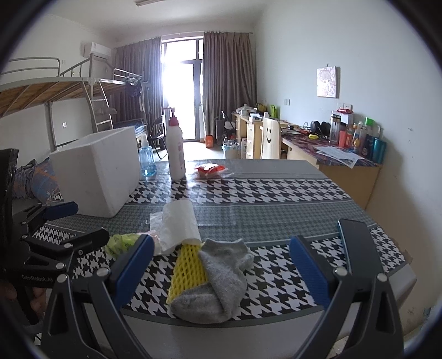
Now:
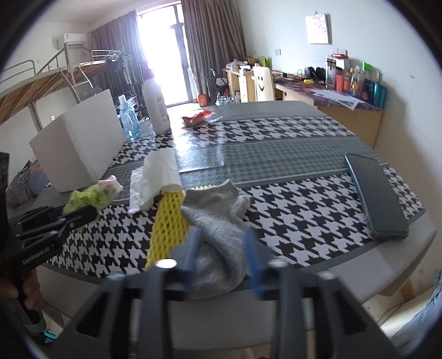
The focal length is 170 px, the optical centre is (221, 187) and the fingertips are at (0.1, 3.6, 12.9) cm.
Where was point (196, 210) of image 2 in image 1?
[210, 256]
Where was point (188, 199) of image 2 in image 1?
[205, 246]
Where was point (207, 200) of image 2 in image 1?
[220, 251]
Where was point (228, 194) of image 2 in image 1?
[238, 250]
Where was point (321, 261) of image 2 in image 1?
[309, 307]
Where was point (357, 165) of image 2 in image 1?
[348, 229]
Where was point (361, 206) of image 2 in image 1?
[346, 265]
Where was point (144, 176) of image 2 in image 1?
[165, 223]
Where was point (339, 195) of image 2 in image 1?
[329, 256]
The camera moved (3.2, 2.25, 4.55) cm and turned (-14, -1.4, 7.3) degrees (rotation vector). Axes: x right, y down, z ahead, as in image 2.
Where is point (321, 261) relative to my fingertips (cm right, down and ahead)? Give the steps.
In image 1: (309, 307)
Lens distortion: too large to triangulate
Depth by eye ~ 12.9 cm
Right of the camera ~ 9.5 cm
Down from the camera ~ 6.9 cm
From the fingertips = (right, down, depth) - fingertips = (9.5, 6.9, 12.9) - (0.1, 3.6, 12.9) = (9.4, 3.3, 0.0) cm
Would closing now pinch that exact spot? no
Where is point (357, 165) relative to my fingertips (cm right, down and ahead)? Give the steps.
In image 1: (348, 229)
Lens distortion: too large to triangulate
Depth by eye ~ 20.1 cm
Right of the camera ~ 21.5 cm
Down from the camera ~ -3.5 cm
From the fingertips = (right, down, depth) - fingertips = (21.5, -3.5, 20.1) - (0.1, 3.6, 12.9) = (21.4, -7.1, 7.2) cm
Would closing now pinch that exact spot? no
